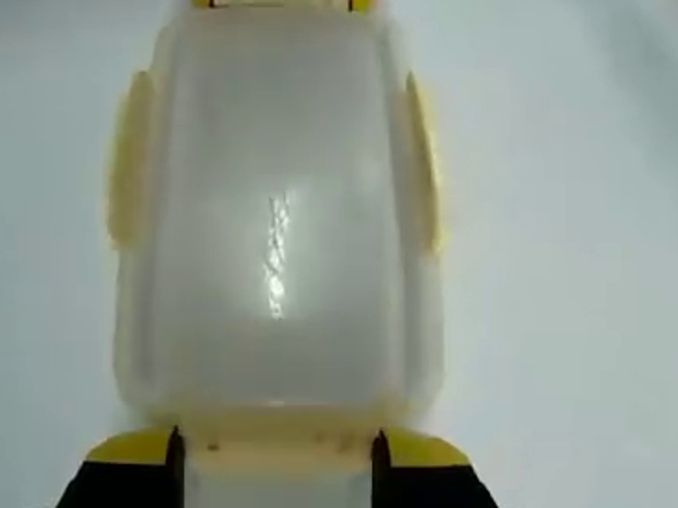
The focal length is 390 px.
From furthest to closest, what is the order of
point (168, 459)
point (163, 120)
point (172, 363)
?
point (163, 120)
point (172, 363)
point (168, 459)

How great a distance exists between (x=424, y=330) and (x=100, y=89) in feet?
0.551

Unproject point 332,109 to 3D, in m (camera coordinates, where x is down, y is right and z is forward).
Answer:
(-0.058, -0.001, 0.151)

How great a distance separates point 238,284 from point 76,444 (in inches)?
3.40

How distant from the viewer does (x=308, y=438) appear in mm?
119

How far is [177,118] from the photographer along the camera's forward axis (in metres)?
0.139

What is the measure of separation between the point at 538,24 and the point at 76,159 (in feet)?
0.897

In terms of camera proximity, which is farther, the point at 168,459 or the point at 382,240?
the point at 382,240

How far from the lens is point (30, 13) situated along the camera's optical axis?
14.5cm

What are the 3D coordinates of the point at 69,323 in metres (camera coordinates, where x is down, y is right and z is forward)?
(0.025, -0.096, 0.115)

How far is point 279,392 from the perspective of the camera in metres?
0.121

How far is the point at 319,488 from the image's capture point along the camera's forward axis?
0.384ft

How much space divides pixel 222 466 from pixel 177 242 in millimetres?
80

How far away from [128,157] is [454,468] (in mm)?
151

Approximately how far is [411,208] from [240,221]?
0.208 ft

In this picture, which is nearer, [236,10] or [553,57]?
[236,10]

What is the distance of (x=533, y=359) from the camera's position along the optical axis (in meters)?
0.142

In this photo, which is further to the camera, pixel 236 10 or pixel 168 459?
pixel 236 10

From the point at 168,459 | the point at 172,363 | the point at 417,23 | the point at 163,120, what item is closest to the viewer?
the point at 168,459

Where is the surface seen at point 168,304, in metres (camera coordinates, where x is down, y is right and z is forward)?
(0.017, -0.057, 0.122)

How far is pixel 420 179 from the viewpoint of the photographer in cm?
15.0

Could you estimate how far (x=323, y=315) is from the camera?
13.0 cm

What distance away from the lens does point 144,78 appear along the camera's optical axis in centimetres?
14.3
